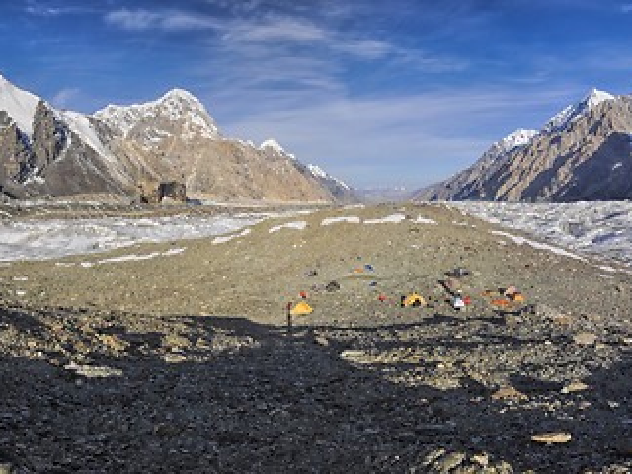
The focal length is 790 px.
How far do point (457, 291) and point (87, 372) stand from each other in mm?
15125

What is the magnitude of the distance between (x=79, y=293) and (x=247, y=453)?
19583mm

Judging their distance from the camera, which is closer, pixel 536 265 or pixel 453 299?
pixel 453 299

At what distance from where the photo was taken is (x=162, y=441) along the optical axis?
1152 centimetres

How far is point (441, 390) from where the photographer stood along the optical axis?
14.7 metres

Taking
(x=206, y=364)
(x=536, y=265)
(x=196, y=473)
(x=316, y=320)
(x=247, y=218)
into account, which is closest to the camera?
(x=196, y=473)

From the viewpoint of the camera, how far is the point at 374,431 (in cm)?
1227

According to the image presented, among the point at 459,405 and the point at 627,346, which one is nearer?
the point at 459,405

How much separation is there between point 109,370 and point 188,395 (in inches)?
78.9

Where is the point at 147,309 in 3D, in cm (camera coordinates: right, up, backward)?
(-545, -236, -2675)

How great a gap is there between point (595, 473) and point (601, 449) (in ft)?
4.78

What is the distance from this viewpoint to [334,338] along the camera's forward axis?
21.4 m

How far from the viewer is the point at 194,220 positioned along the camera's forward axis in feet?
219

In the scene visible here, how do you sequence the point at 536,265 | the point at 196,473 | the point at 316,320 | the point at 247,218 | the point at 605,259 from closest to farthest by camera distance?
the point at 196,473, the point at 316,320, the point at 536,265, the point at 605,259, the point at 247,218

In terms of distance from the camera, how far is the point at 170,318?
2376 centimetres

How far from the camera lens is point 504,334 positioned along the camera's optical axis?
801 inches

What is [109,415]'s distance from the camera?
40.8ft

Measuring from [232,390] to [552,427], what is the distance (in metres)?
5.93

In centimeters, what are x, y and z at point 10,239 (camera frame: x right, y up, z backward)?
(-1607, -16, -4425)

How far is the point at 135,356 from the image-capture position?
16958mm

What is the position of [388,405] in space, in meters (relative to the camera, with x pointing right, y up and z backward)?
(1.29, -2.96, -13.86)

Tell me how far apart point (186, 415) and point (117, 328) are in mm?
7296

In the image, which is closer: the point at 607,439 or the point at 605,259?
the point at 607,439
